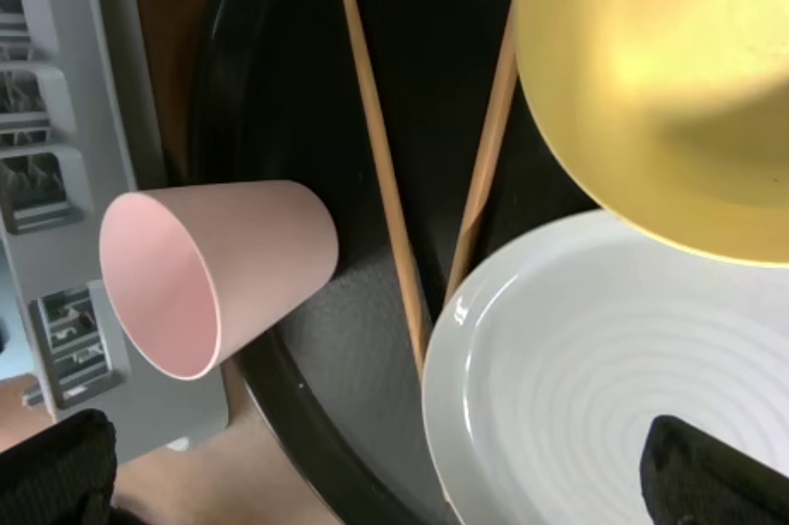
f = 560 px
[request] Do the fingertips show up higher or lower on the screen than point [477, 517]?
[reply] higher
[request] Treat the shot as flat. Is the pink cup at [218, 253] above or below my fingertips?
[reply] above
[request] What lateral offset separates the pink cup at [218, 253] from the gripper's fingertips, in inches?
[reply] left by 2.3 inches
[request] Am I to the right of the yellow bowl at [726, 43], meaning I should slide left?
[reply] no
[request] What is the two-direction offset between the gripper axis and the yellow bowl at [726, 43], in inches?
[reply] right by 3.9 inches; up by 2.2 inches
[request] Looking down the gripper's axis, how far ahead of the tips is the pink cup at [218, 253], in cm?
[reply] 11.0 centimeters
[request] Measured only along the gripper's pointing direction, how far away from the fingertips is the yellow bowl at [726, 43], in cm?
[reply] 9.3 centimeters
